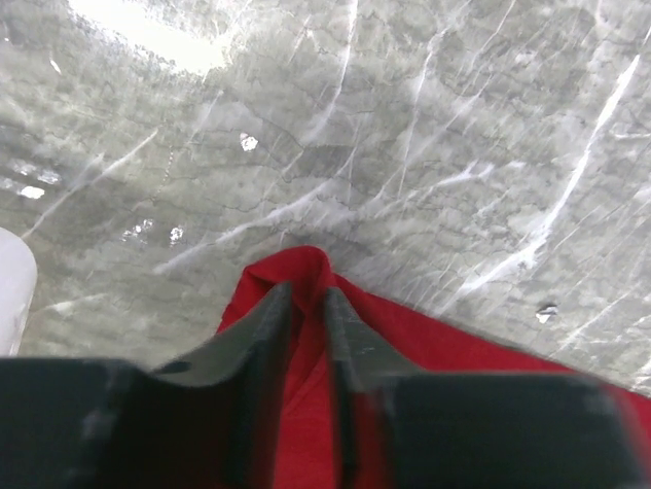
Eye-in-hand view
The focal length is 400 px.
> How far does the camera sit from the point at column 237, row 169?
6.3 inches
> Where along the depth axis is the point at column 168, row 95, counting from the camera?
5.8 inches
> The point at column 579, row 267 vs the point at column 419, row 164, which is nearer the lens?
the point at column 419, row 164
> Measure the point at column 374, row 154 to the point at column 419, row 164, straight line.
0.8 inches
